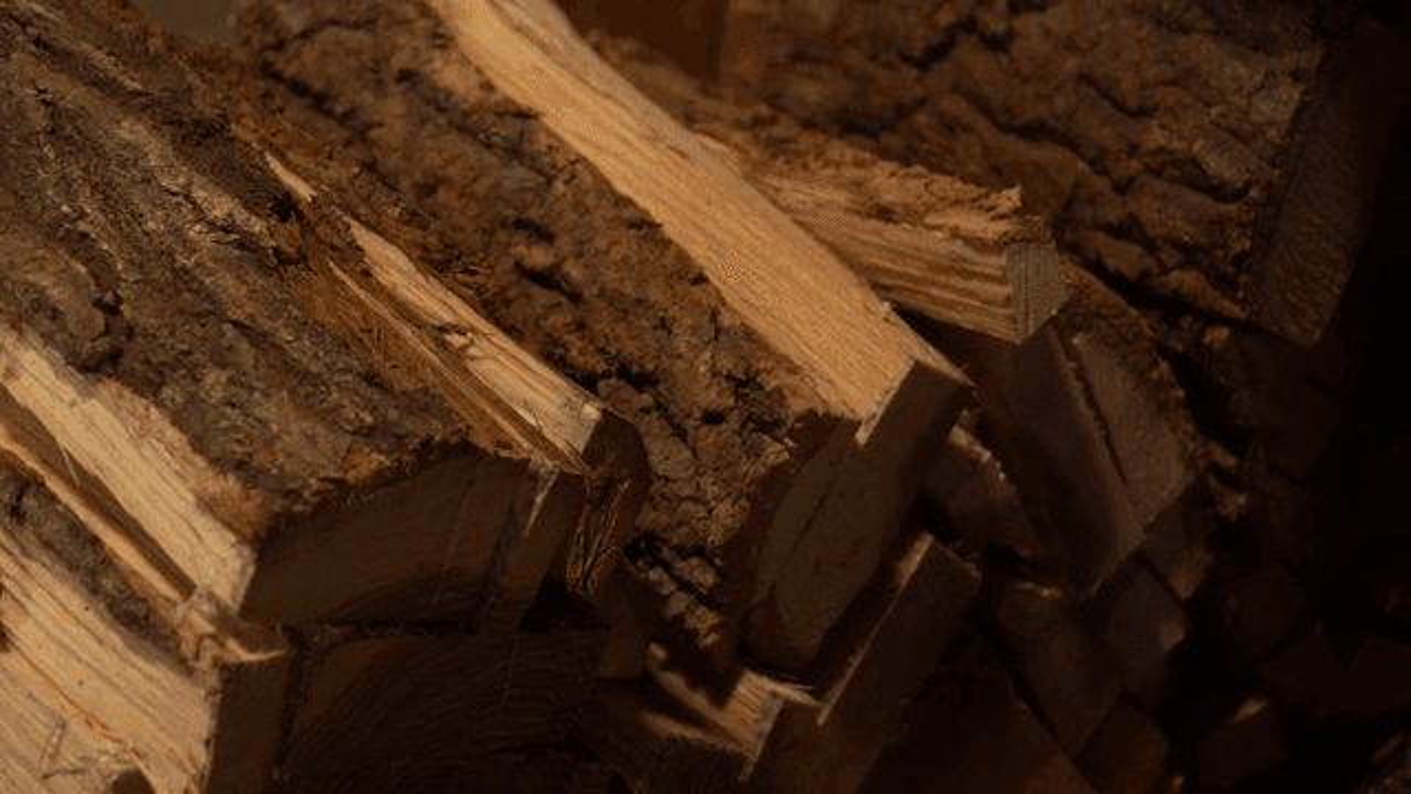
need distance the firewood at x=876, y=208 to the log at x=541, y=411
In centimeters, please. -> 24.1 cm
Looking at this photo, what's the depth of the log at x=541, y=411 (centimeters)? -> 75.9 cm
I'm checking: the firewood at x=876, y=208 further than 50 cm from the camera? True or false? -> true
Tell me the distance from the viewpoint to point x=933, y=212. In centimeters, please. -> 91.9 cm
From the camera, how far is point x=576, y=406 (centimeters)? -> 75.5 cm
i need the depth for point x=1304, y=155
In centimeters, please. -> 99.6 cm
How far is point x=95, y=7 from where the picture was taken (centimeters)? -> 83.3 cm
